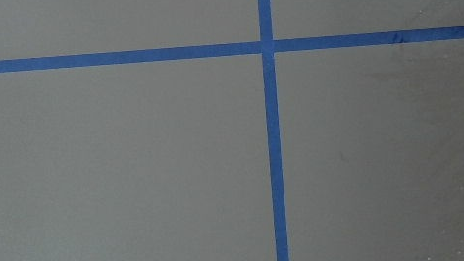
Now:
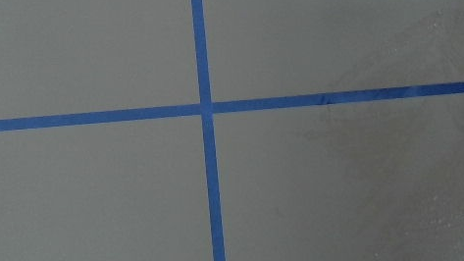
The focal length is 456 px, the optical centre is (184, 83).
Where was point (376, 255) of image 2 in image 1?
[446, 204]
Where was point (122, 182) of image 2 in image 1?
[177, 124]
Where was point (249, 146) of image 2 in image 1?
[313, 87]
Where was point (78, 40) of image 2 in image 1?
out of view
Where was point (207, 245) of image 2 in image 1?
[266, 190]
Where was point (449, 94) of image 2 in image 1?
out of view
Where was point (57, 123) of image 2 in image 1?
[108, 60]
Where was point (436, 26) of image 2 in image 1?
out of view
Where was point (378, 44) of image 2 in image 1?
out of view
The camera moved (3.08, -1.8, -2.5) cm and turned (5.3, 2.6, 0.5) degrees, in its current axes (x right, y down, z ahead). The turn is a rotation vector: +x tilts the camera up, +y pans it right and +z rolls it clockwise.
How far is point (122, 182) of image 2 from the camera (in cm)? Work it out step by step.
Match in image 1: (177, 124)
Lens distortion: small
With the camera's turn undone = (177, 124) rotated by (-5.3, -2.6, -0.5) degrees = (157, 167)
Disparity in x = 157 - 122 = 35 px
Pixels from centre = 157 - 184 = -27 px
Depth = (focal length * move right - pixels from centre * move ahead) / disparity = (456 * 3.08 - (-27) * (-2.5)) / 35 = (1404.48 - 67.5) / 35 = 1336.98 / 35 = 38.2 cm
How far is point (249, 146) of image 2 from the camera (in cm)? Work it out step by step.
Match in image 1: (313, 87)
Lens distortion: small
With the camera's turn undone = (313, 87) rotated by (-5.3, -2.6, -0.5) degrees = (292, 128)
Disparity in x = 292 - 249 = 43 px
Pixels from centre = 292 - 184 = 108 px
Depth = (focal length * move right - pixels from centre * move ahead) / disparity = (456 * 3.08 - 108 * (-2.5)) / 43 = (1404.48 - (-270)) / 43 = 1674.48 / 43 = 38.9 cm
